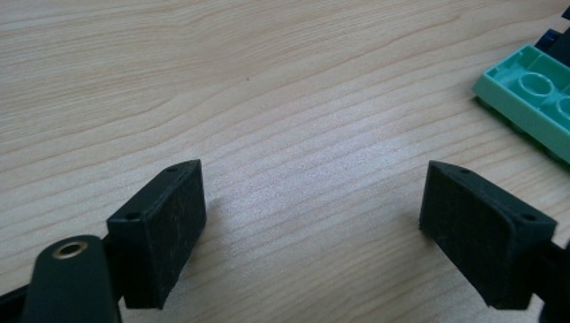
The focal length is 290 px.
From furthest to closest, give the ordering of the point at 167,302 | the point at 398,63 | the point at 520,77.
the point at 398,63
the point at 520,77
the point at 167,302

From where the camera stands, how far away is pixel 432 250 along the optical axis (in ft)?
0.32

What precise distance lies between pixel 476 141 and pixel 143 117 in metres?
0.14

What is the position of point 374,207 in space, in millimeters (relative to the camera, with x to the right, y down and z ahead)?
(32, 17, 106)

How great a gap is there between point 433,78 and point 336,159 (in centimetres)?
6.5

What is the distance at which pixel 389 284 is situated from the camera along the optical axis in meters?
0.09

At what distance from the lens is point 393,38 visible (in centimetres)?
14.9

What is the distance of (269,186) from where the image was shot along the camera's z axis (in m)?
0.11

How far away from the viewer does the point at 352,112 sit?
12.6cm

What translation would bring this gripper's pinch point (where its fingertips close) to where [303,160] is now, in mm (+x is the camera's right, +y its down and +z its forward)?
(-3, -8, 1)

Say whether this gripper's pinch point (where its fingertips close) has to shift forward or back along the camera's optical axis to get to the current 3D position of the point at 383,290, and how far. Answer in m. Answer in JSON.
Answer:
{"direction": "back", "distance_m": 0.021}

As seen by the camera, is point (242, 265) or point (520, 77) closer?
point (242, 265)

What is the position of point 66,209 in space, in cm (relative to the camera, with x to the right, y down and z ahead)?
(-7.9, 1.7, 10.5)

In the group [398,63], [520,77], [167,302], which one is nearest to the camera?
[167,302]

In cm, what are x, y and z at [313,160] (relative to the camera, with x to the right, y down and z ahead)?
(1.1, 0.0, 11.5)

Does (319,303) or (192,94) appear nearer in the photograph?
(319,303)

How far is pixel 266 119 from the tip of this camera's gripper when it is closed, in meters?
0.03

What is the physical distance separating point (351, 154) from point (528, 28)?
0.13 meters

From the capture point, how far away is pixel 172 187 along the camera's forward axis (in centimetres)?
6.9

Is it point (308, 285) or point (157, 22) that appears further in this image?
point (157, 22)

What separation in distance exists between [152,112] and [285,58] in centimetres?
6.6

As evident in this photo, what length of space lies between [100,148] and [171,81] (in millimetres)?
42

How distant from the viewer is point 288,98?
5.11 inches

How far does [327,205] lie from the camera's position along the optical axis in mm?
106

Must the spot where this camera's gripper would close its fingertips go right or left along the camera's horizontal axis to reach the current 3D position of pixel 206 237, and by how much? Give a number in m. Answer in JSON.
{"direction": "left", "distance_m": 0.037}

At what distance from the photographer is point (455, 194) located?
7.5 centimetres

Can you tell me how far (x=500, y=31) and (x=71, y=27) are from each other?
0.740ft
